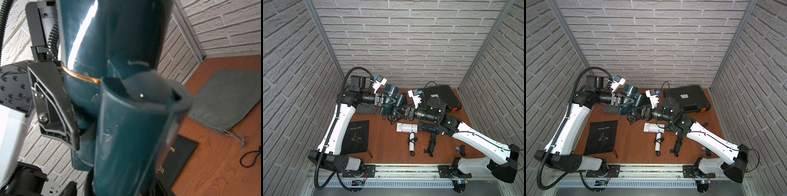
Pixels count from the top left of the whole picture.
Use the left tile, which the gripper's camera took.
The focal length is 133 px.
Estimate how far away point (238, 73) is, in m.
0.490
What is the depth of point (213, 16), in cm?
51.0
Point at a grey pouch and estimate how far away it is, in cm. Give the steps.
Location: (231, 98)
Opposite edges: (213, 131), (249, 70)
Span in the image = √((249 - 213)² + (131 - 70)²) = 71 px
True span ≈ 24.6 cm
Depth = focal length · true span / span in the image = 133 · 24.6 / 71 = 46.1 cm
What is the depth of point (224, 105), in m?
0.455
